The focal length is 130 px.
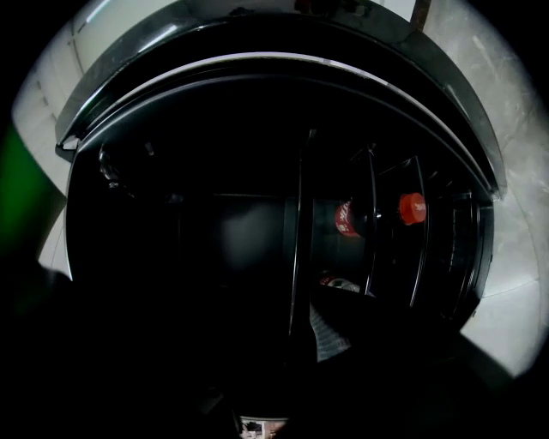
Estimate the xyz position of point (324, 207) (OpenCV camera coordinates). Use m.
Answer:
(0.126, -0.036, 0.329)

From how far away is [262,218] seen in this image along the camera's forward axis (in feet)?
1.205

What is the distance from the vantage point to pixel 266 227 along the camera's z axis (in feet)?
1.202

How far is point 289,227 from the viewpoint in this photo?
347 mm

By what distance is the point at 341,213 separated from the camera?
186 millimetres

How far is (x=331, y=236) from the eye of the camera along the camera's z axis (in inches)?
12.74

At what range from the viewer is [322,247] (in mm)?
324

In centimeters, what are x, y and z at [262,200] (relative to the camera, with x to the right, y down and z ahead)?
(-4.2, -5.9, 37.0)

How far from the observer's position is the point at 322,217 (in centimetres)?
32.9

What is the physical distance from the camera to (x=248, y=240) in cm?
36.3

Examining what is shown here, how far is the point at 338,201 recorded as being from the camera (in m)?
0.328
